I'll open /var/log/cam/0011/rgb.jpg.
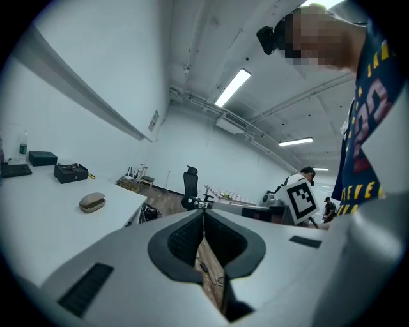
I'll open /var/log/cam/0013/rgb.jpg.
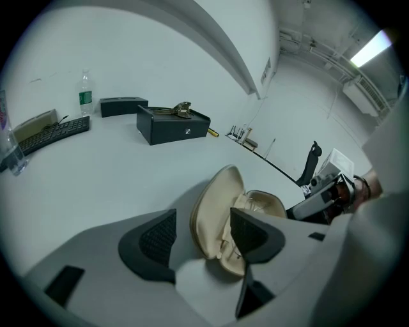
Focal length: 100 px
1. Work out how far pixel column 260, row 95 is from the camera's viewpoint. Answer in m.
About 1.75 m.
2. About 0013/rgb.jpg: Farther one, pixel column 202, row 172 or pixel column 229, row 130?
Pixel column 229, row 130.
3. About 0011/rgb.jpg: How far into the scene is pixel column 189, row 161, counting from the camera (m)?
About 3.14 m.
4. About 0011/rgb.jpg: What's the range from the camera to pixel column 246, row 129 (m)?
About 3.06 m.
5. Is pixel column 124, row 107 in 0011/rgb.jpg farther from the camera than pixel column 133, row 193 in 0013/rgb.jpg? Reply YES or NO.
YES.
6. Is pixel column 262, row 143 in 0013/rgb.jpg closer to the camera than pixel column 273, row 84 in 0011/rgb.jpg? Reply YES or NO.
NO.
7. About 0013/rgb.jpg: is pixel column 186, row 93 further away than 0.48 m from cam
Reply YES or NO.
YES.
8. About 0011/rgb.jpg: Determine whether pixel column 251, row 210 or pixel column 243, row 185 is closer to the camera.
Pixel column 251, row 210.
